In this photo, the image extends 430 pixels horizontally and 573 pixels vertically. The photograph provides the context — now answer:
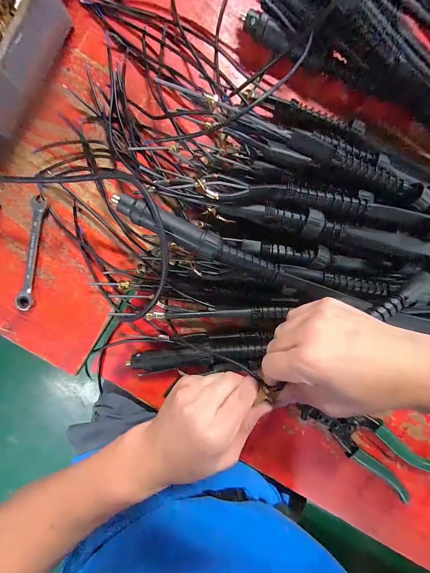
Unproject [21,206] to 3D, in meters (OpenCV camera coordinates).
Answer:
(-0.263, -0.109, 0.335)

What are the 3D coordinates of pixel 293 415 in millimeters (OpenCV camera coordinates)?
(116, 190, 364)

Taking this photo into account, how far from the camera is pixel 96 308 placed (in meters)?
0.345

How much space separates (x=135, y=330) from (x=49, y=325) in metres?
0.120

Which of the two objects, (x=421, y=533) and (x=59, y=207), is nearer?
(x=59, y=207)

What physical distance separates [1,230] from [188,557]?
0.469m

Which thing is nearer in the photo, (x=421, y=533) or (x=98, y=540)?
(x=98, y=540)

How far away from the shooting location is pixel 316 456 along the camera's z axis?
1.247 feet

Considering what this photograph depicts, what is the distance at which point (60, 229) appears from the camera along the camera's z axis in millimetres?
339

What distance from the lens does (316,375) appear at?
0.622ft

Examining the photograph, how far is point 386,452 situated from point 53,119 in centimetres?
66.0

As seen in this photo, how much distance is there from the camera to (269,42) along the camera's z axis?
31.7 centimetres

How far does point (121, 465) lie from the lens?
235 mm

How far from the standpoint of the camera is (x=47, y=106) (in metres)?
0.323

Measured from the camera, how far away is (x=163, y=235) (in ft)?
0.813

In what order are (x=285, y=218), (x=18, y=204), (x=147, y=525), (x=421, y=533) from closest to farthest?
(x=285, y=218)
(x=147, y=525)
(x=18, y=204)
(x=421, y=533)

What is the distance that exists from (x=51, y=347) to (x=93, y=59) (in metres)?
0.400

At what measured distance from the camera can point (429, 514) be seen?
1.246ft

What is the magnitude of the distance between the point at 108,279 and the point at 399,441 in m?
0.480

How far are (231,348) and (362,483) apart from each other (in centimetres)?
30.5

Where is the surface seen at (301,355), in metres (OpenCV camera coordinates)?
(0.068, 0.054, 0.194)

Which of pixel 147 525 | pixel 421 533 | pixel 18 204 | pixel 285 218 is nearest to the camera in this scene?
pixel 285 218

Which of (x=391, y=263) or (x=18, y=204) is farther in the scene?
(x=18, y=204)
